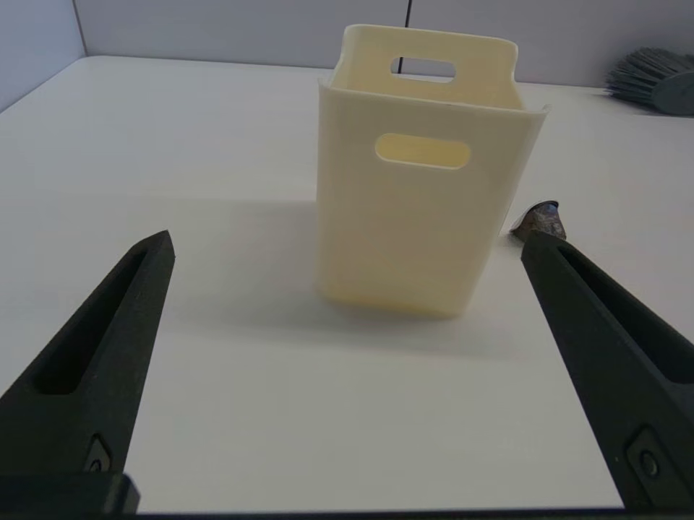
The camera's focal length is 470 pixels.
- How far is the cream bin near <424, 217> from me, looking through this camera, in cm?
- Maybe 23.0 cm.
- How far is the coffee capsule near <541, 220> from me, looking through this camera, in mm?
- That's 317 mm.
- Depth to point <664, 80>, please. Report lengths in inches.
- I'd estimate 21.1 in.
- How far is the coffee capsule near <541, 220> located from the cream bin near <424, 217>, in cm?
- Best guess: 12.6 cm.
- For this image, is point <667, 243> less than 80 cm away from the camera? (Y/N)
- Y
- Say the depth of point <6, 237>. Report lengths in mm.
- 291 mm from the camera.
